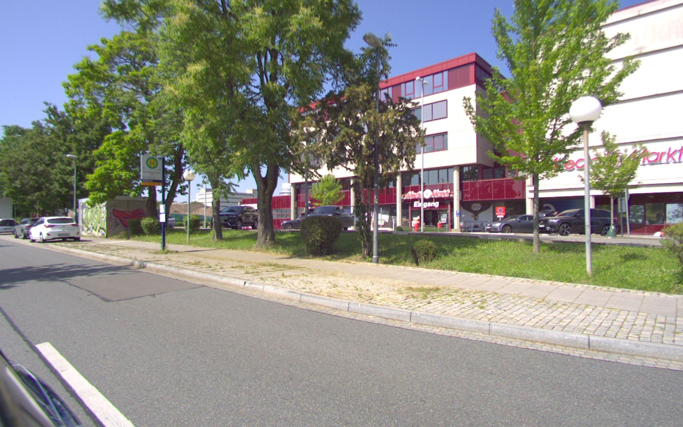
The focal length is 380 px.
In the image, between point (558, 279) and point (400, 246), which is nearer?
point (558, 279)

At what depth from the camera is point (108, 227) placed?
2589 centimetres

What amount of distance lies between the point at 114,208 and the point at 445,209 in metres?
32.2

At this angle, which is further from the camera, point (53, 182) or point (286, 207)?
point (286, 207)

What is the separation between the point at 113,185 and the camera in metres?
22.9

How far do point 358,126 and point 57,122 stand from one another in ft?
120

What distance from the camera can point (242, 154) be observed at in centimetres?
1250

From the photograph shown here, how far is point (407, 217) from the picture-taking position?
1882 inches

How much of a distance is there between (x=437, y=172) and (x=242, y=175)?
34.5 m

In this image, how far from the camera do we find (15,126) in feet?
138

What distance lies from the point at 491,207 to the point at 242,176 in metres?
36.4

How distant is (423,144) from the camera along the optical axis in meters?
10.2

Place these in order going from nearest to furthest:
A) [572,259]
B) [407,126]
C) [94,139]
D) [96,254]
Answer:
[572,259]
[407,126]
[96,254]
[94,139]

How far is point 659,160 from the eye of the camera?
29508mm

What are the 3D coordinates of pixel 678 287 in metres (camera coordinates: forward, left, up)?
(6.37, -5.73, -1.23)

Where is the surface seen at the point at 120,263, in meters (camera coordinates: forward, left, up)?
(11.73, 6.86, -1.51)

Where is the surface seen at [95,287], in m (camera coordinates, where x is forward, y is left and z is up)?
(7.77, 5.06, -1.48)

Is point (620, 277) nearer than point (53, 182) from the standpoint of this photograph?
Yes

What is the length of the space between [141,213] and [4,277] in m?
18.9

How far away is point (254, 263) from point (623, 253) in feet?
30.8

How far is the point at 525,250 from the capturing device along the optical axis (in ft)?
34.7

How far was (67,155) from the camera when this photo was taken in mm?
34167

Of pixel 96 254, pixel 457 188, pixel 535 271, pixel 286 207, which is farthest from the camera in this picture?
pixel 286 207
